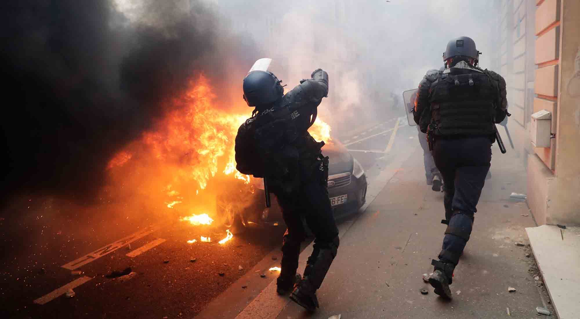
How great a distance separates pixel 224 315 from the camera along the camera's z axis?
367 centimetres

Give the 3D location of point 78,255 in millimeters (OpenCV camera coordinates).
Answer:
(-2531, 1154, 5191)

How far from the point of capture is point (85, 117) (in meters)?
7.08

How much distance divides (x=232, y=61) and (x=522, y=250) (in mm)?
6918

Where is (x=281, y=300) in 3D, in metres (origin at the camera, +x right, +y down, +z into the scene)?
(-0.07, 1.17, 3.62)

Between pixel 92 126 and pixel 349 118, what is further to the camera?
pixel 349 118

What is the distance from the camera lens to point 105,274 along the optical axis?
183 inches

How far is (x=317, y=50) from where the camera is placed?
17953mm

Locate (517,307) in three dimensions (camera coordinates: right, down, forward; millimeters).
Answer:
(1631, 1064, 3111)

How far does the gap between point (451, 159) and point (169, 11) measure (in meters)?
6.67

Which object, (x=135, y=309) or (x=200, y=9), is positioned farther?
(x=200, y=9)

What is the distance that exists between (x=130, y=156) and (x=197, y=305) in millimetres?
4422

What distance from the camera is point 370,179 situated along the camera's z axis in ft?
28.2

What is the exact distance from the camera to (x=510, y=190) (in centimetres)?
662

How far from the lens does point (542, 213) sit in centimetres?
442

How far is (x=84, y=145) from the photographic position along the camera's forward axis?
7137 millimetres

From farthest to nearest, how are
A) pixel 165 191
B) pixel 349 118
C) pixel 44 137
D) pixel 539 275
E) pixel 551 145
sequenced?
1. pixel 349 118
2. pixel 165 191
3. pixel 44 137
4. pixel 551 145
5. pixel 539 275

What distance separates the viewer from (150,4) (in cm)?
812

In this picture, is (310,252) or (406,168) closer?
(310,252)

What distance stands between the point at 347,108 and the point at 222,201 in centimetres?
1715

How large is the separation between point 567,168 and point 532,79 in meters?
5.28

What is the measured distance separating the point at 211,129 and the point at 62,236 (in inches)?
112

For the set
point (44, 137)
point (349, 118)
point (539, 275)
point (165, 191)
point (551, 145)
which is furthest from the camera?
point (349, 118)
